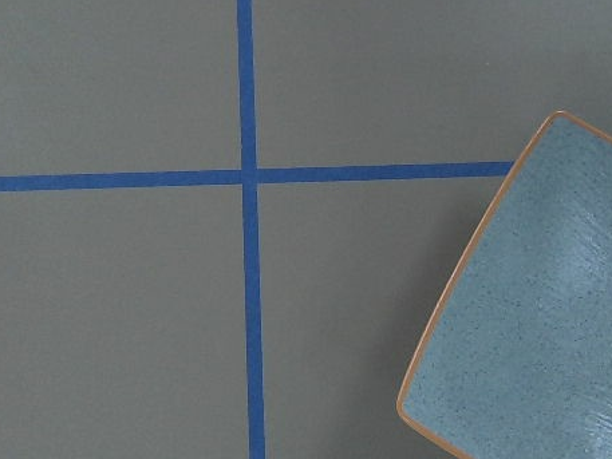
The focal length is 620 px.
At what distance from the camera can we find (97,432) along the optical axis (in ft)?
1.33

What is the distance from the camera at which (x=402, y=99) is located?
0.43m

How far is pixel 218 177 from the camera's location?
0.43 meters

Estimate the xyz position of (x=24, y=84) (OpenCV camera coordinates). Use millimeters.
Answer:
(-189, -97, 436)

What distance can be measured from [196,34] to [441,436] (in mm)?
309

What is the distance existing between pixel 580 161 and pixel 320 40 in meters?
0.19

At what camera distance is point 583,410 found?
0.36 metres

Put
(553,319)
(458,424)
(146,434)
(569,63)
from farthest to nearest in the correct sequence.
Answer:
(569,63)
(146,434)
(553,319)
(458,424)

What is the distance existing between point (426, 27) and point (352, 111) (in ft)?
0.27

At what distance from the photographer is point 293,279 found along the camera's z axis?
41.9 centimetres

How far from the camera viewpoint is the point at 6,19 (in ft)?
1.45

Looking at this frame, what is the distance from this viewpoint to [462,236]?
420 mm

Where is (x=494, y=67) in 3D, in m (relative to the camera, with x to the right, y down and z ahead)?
(0.134, -0.115, 0.436)

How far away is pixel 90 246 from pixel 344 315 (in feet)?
0.57

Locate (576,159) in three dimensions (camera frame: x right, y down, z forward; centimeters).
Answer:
(16.3, -4.2, 36.5)

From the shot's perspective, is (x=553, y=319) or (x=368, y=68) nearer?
(x=553, y=319)

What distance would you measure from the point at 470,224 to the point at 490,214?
62 mm

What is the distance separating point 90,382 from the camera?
41.1cm

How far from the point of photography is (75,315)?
0.42 meters

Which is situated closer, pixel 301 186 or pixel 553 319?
pixel 553 319

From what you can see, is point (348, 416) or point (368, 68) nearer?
point (348, 416)

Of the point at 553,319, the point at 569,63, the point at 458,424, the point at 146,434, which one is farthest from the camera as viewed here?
the point at 569,63

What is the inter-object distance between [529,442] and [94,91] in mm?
358
